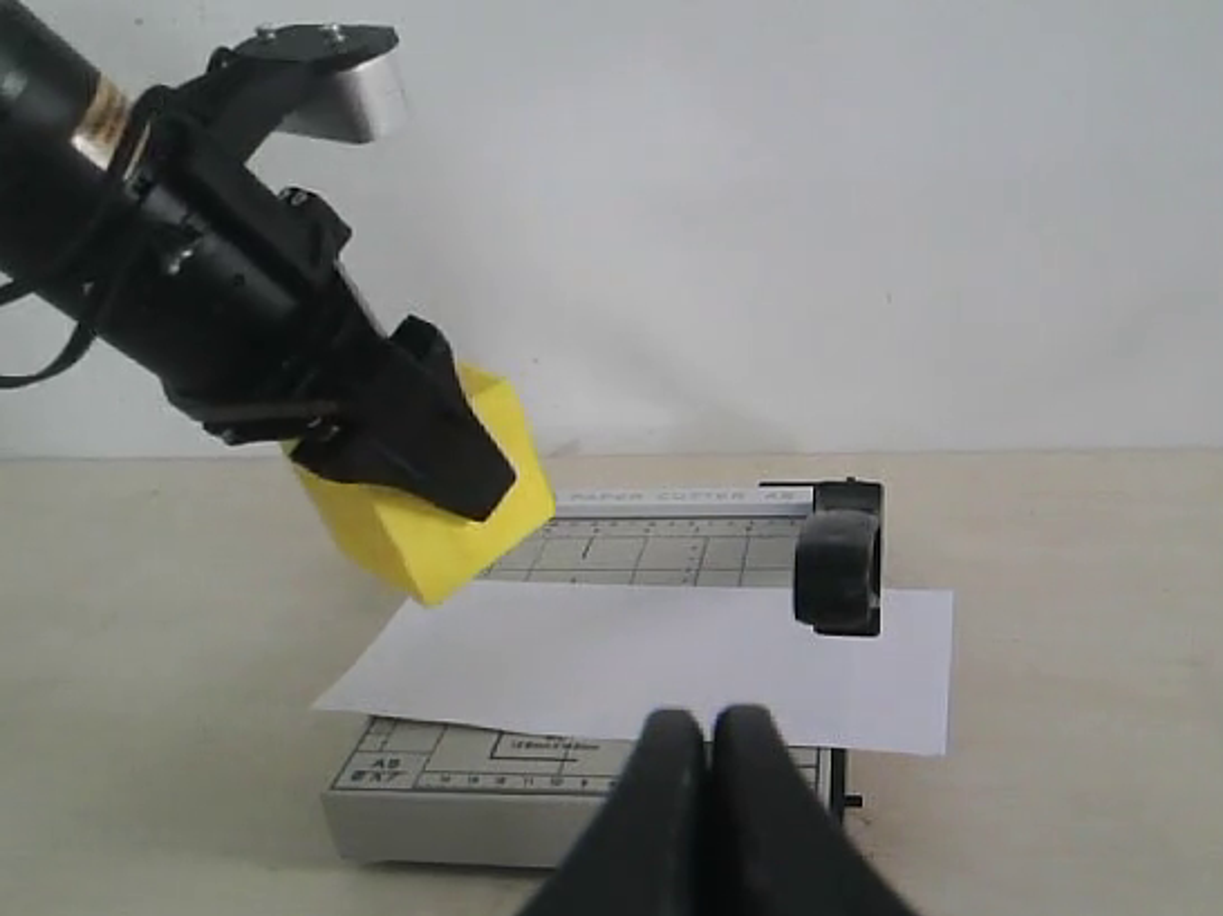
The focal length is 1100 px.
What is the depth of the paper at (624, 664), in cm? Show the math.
True size ≈ 24.2 cm
Endpoints: (358, 658), (949, 673)
Apparent size = √((949 - 358)² + (673 - 658)²) = 591 px
Depth = focal length × true size / apparent size = 1100 × 24.2 / 591 = 45.0 cm
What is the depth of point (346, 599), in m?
0.59
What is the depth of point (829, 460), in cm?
70.1
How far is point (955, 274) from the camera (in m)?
0.65
